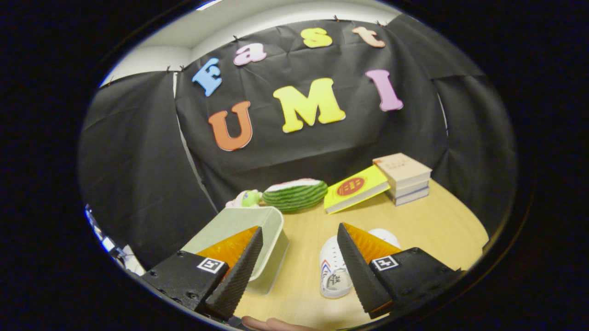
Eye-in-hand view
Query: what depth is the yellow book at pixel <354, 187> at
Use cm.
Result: 57.0 cm
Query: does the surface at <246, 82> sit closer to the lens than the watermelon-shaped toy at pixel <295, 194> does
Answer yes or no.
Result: no
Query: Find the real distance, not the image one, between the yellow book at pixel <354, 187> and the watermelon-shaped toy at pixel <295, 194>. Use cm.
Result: 24.3 cm
